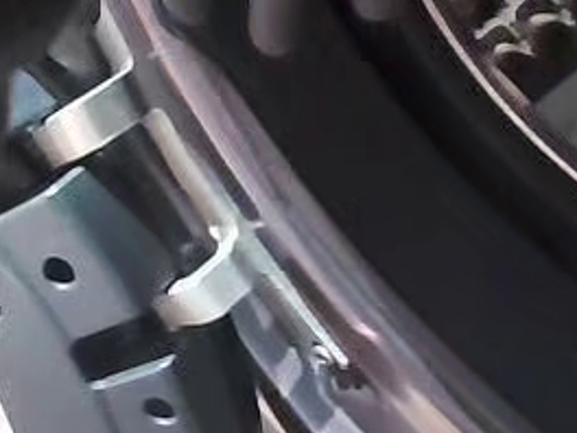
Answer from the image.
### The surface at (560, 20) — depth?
The depth is 0.456 m.

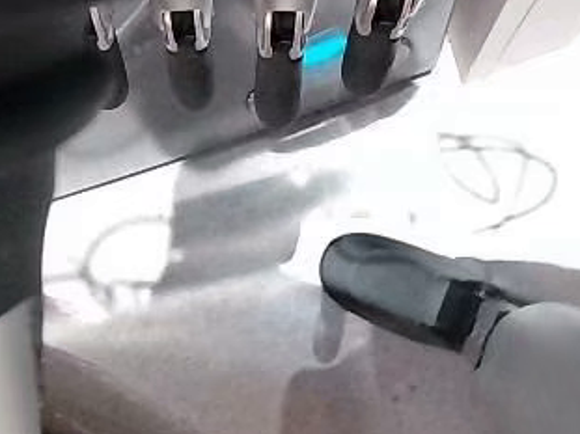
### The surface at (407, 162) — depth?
The depth is 0.573 m.

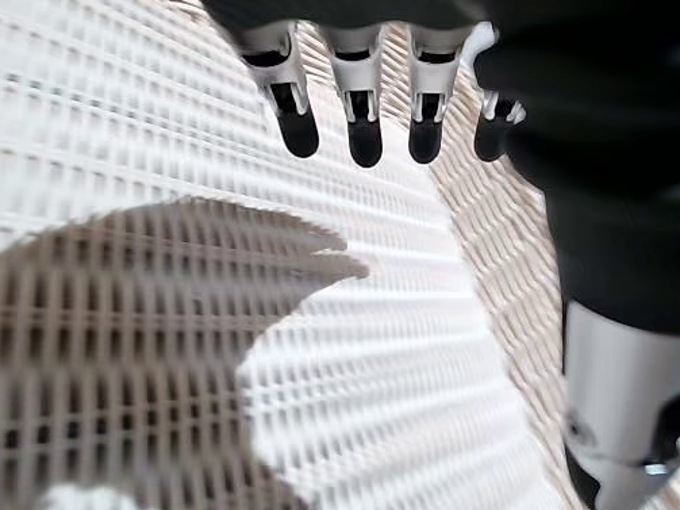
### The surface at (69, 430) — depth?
The depth is 0.104 m.

